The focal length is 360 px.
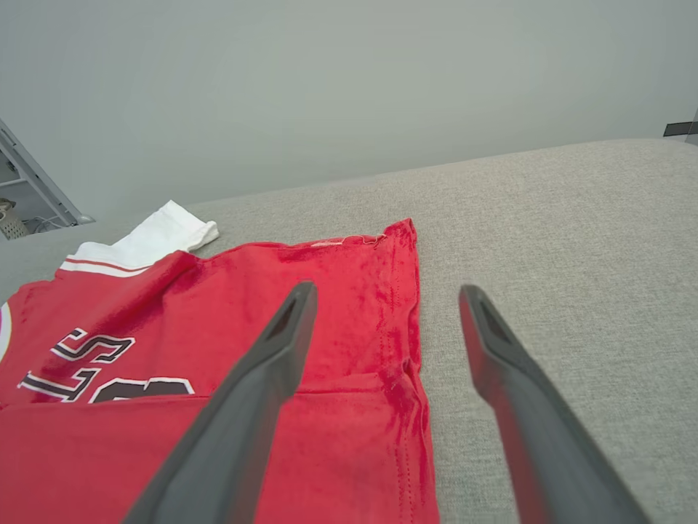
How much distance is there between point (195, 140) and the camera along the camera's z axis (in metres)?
0.656

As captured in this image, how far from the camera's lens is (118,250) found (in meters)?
0.392

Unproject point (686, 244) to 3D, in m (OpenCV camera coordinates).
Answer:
(0.249, -0.013, 0.241)

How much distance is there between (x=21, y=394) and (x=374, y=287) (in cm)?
26.2

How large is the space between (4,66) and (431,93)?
0.729 m

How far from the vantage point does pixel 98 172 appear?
29.68 inches

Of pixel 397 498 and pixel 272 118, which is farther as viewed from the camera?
pixel 272 118

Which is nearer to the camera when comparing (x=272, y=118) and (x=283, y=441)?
(x=283, y=441)

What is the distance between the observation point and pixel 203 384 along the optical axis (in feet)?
0.788

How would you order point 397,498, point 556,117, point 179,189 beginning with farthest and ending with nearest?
point 179,189, point 556,117, point 397,498

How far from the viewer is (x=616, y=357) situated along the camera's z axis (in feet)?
0.629

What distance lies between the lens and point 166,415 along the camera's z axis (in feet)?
0.736

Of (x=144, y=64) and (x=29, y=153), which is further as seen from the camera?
(x=29, y=153)

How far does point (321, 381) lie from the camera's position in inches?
8.74

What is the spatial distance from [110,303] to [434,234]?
0.269 metres

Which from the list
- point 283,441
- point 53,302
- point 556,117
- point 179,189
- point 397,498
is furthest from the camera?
point 179,189

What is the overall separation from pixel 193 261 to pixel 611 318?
324 mm

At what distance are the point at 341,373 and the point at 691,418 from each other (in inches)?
7.35

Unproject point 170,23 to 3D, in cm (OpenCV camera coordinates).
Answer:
(-26.0, -34.8, 52.4)

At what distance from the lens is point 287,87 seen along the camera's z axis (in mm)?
560

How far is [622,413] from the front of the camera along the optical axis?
0.171 metres

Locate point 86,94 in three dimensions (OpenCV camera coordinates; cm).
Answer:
(-45.6, -29.0, 63.2)

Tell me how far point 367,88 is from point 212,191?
0.377 metres
